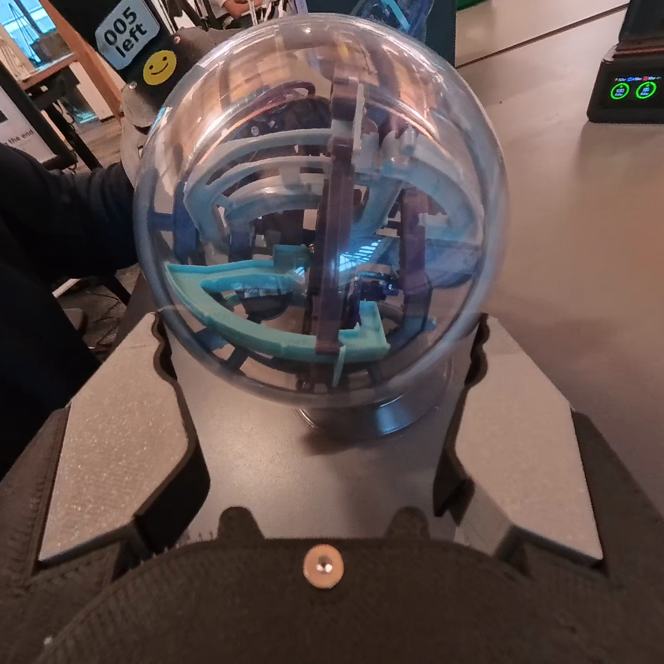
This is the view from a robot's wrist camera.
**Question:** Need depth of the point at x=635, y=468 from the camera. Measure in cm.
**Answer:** about 15.5 cm

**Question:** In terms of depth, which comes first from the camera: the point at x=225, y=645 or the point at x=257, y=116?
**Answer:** the point at x=225, y=645

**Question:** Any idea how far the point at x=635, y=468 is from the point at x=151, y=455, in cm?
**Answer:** about 19.8 cm

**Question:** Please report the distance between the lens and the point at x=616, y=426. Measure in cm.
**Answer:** about 16.7 cm

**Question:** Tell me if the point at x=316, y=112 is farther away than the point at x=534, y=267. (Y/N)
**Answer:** N

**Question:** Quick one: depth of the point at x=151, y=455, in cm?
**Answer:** about 6.9 cm

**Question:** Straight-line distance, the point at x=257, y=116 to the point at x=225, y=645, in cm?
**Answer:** about 13.1 cm

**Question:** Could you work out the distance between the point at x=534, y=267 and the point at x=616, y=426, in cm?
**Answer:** about 11.8 cm

